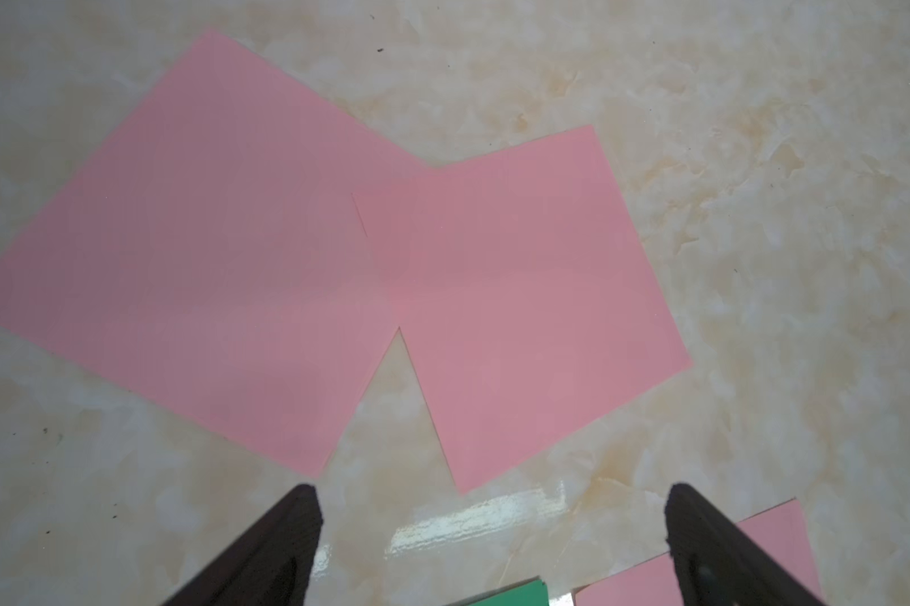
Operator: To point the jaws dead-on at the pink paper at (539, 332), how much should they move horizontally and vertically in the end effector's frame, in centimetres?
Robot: right: 3.0 cm / down: 5.1 cm
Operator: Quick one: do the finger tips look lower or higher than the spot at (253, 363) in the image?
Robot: lower
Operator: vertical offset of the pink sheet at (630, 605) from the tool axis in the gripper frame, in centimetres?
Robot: down: 18.7 cm
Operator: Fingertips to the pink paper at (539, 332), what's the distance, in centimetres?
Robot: about 16.7 cm
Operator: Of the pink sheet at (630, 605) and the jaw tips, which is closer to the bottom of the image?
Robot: the pink sheet at (630, 605)
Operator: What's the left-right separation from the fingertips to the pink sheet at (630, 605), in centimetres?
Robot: right: 8.6 cm
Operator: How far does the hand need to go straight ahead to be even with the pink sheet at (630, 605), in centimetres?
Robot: about 6.8 cm
